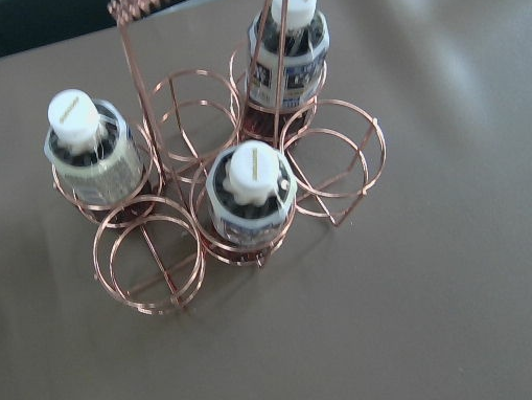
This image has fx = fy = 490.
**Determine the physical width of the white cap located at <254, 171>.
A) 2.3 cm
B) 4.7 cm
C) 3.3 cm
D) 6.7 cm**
C

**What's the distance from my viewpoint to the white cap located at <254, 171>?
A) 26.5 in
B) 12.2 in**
B

